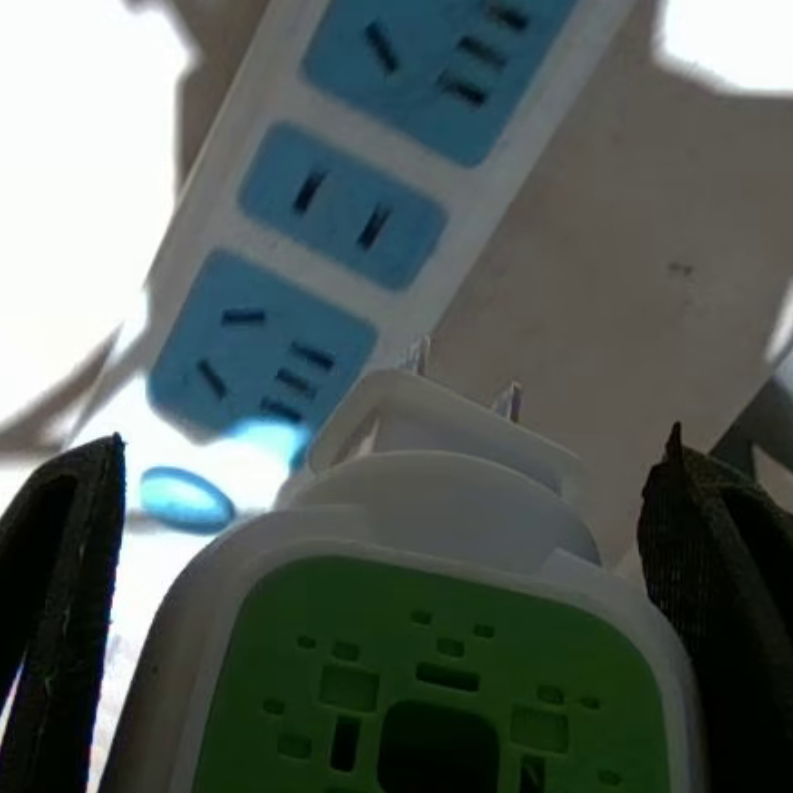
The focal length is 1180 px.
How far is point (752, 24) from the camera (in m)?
0.211
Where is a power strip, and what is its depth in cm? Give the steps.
Pixel: (369, 160)
Edges: (239, 66), (516, 194)
Size in pixels = sqrt((516 - 239)^2 + (194 - 66)^2) = 305 px
Real size ≈ 5.2 cm
Depth = focal length * real size / size in pixels = 1180 * 5.2 / 305 = 20.1 cm
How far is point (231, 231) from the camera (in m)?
0.213
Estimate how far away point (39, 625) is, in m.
0.097
